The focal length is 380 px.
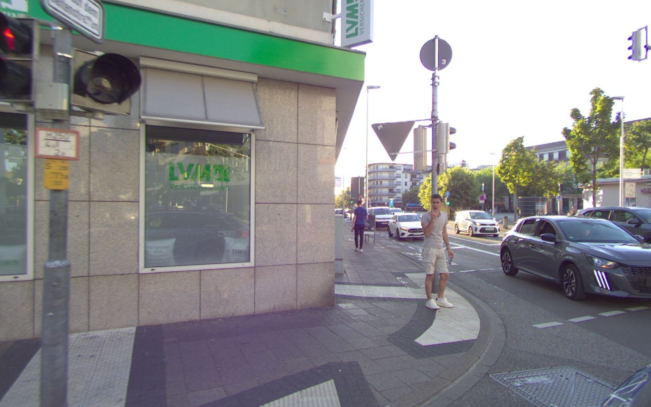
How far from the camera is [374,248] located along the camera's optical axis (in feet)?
47.2

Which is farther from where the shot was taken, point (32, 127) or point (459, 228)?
point (459, 228)

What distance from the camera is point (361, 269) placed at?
368 inches

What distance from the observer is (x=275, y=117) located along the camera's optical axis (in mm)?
5466

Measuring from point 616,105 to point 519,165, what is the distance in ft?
28.2

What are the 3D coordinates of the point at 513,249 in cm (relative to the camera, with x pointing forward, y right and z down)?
(904, 446, 105)

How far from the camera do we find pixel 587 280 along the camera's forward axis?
6.41 metres

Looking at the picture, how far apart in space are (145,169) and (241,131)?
133 centimetres

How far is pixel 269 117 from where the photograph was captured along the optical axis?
5.41 meters

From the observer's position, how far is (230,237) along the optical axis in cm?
519

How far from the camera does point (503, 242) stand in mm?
9605

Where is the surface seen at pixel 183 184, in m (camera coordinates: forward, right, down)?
(4.92, -1.88, -0.24)

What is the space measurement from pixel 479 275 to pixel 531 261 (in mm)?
1161

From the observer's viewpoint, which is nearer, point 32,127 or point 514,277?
point 32,127

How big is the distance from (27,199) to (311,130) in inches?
143

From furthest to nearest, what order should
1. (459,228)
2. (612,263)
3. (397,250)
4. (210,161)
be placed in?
(459,228) → (397,250) → (612,263) → (210,161)

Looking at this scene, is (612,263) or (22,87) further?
(612,263)

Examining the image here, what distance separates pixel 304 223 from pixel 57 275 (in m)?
3.12

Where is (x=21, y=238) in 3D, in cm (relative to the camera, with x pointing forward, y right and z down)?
(421, -345, 39)

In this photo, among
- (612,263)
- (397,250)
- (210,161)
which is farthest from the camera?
(397,250)

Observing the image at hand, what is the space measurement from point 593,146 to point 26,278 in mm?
26558

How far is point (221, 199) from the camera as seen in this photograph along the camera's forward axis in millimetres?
5171

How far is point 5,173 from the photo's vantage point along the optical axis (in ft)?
13.7
